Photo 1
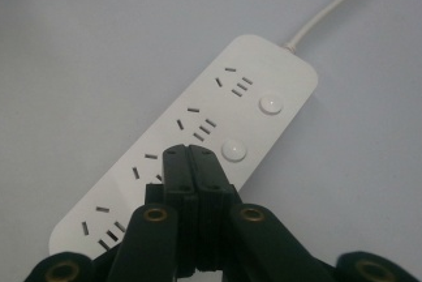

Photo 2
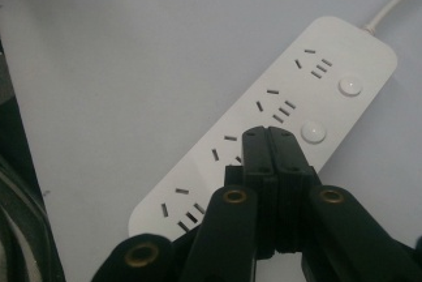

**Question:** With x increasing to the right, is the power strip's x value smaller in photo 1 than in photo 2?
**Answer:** Yes

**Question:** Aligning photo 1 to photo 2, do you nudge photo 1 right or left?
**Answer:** Right

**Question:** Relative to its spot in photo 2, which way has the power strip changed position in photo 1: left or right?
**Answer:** Left

